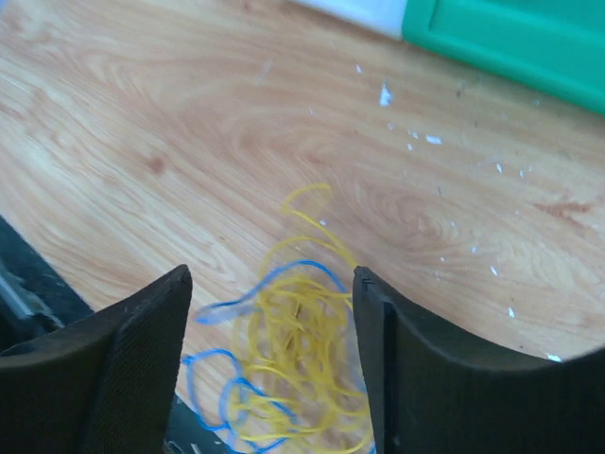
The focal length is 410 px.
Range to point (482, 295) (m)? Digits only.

0.20

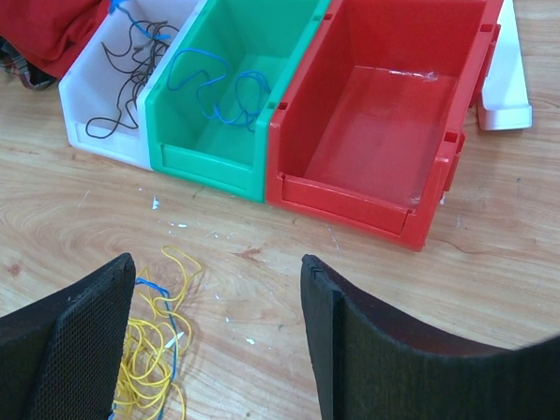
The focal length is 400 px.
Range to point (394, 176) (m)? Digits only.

0.34

